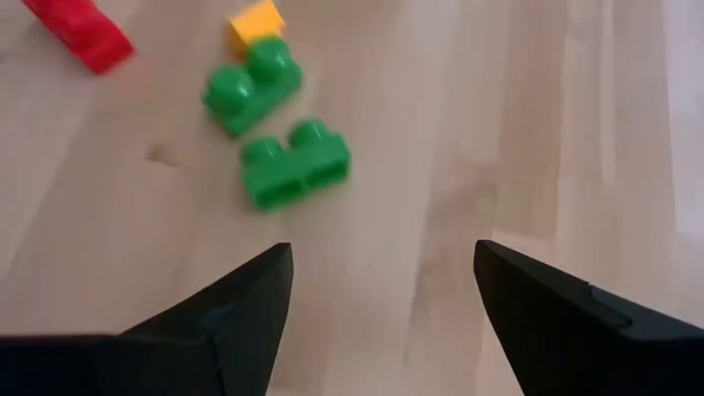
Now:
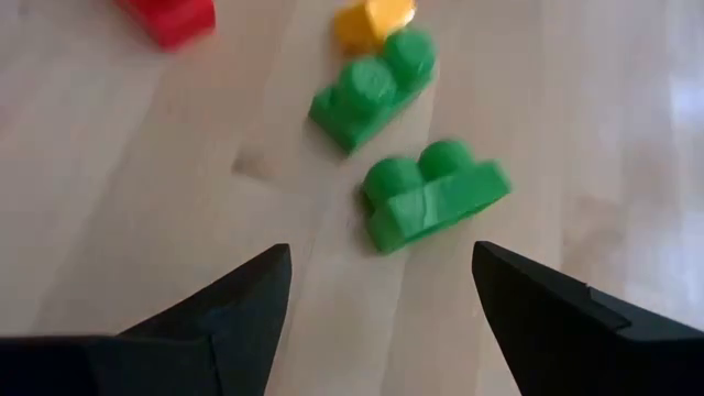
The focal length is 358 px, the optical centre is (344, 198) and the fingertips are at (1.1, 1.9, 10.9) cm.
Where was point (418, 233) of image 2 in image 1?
[283, 196]
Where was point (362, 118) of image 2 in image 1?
[234, 110]
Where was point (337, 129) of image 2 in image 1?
[222, 120]
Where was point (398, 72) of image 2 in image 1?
[260, 71]
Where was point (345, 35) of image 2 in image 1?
[233, 46]
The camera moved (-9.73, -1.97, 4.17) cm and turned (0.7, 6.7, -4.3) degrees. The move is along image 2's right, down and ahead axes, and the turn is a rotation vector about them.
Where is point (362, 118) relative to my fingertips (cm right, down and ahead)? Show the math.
Same point in image 1: (234, 110)
Lens distortion: small
Without the rotation = (234, 110) rotated by (-0.7, -6.7, 4.3) degrees = (194, 101)
Parallax in x = 194 − 362 = -168 px
Pixels from centre = 194 − 344 = -150 px
Depth = (focal length × move right − pixels from centre × move ahead) ÷ parallax = (358 × (-9.73) − (-150) × 4.17) ÷ (-168) = (-3483.34 − (-625.5)) ÷ (-168) = -2857.84 ÷ (-168) = 17.0 cm
Right of the camera = (x − centre x) × depth ÷ focal length = (362 − 344) × 17.0 ÷ 358 = 0.9 cm
Down from the camera = (y − centre y) × depth ÷ focal length = (118 − 198) × 17.0 ÷ 358 = -3.8 cm
From the fingertips = (right, down, depth) − fingertips = (0.9, -3.8, 17.0) − (1.1, 1.9, 10.9) = (-0.2, -5.7, 6.1) cm
Between the fingers? no
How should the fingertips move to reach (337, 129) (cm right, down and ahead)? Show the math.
Same point in image 1: (222, 120)
Lens distortion: small
Without the rotation = (222, 120) rotated by (-0.7, -6.7, 4.3) degrees = (180, 110)
Parallax in x = 180 − 337 = -157 px
Pixels from centre = 180 − 344 = -164 px
Depth = (focal length × move right − pixels from centre × move ahead) ÷ parallax = (358 × (-9.73) − (-164) × 4.17) ÷ (-157) = (-3483.34 − (-683.88)) ÷ (-157) = -2799.46 ÷ (-157) = 17.8 cm
Right of the camera = (x − centre x) × depth ÷ focal length = (337 − 344) × 17.8 ÷ 358 = -0.3 cm
Down from the camera = (y − centre y) × depth ÷ focal length = (129 − 198) × 17.8 ÷ 358 = -3.4 cm
From the fingertips = (right, down, depth) − fingertips = (-0.3, -3.4, 17.8) − (1.1, 1.9, 10.9) = (-1.4, -5.3, 6.9) cm
Between the fingers? no
